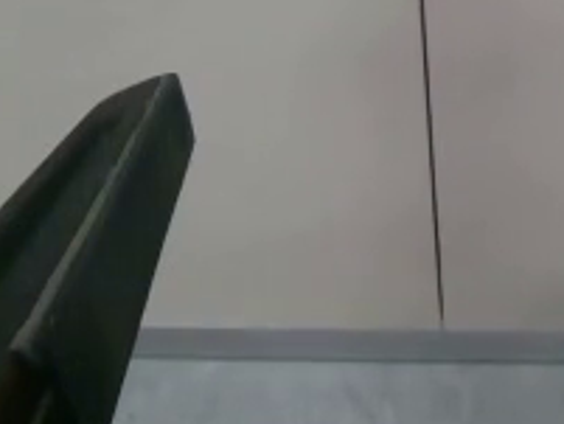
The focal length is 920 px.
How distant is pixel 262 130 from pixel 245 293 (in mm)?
189

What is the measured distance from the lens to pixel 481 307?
0.79m

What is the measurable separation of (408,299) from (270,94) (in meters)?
0.24

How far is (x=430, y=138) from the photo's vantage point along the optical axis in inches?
26.32

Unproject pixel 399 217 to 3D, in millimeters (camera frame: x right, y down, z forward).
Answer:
(95, 4, 730)

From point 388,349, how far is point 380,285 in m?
0.16

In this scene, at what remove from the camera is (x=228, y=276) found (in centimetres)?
81.2

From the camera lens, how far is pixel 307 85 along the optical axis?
0.65m

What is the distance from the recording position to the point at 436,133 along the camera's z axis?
664 mm

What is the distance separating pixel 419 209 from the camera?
0.72 meters

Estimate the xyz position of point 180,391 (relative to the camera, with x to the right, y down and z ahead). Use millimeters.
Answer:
(-96, 180, 977)

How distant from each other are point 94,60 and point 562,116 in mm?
334

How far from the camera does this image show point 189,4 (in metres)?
0.62

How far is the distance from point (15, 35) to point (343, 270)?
0.32m

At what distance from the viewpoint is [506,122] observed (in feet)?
2.12

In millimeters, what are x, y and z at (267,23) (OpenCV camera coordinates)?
(-8, -127, 622)

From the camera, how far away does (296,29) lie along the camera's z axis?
2.039 ft
